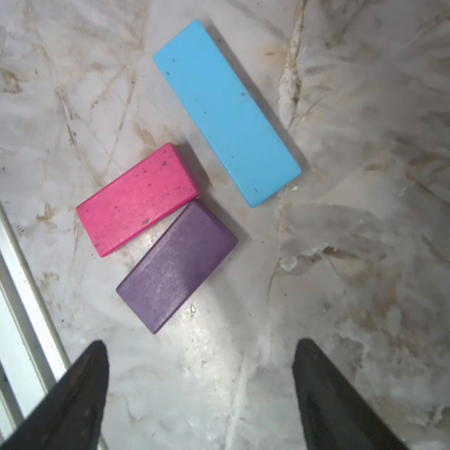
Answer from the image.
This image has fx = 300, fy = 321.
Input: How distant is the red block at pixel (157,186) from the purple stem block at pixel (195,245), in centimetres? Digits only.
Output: 3.3
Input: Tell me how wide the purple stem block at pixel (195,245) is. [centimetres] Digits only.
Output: 2.9
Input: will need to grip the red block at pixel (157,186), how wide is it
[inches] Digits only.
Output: 1.1
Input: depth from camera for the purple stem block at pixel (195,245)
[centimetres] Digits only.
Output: 14.4
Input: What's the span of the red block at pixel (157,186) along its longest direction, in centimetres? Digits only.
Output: 6.0
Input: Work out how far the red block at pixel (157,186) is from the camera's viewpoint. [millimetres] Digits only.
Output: 146
